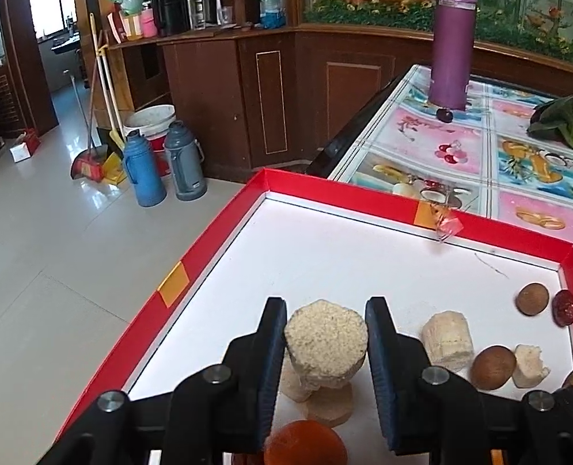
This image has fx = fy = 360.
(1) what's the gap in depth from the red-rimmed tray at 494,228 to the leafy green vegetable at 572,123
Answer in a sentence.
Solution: The leafy green vegetable at 572,123 sits 12 centimeters further back.
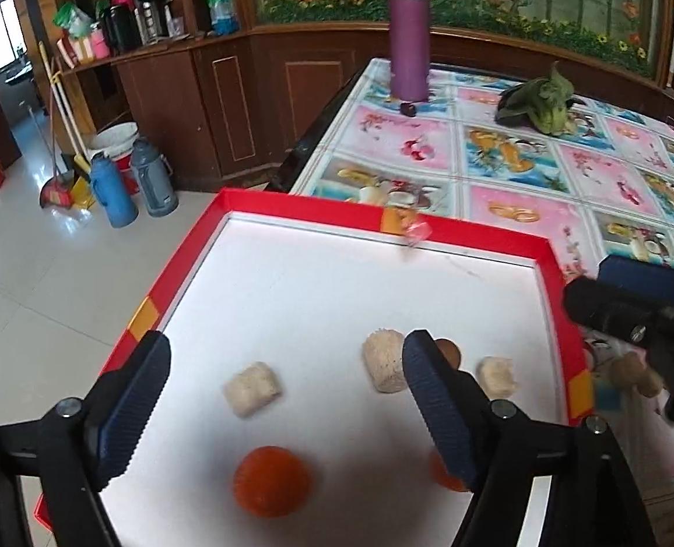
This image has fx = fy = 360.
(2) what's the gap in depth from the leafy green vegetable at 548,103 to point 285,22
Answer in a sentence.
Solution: Point 285,22 sits 75 centimeters further back.
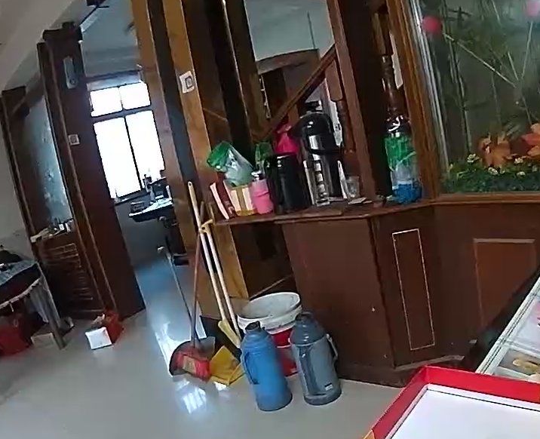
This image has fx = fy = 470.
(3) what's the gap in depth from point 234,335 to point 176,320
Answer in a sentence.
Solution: Point 176,320 sits 100 centimeters further back.
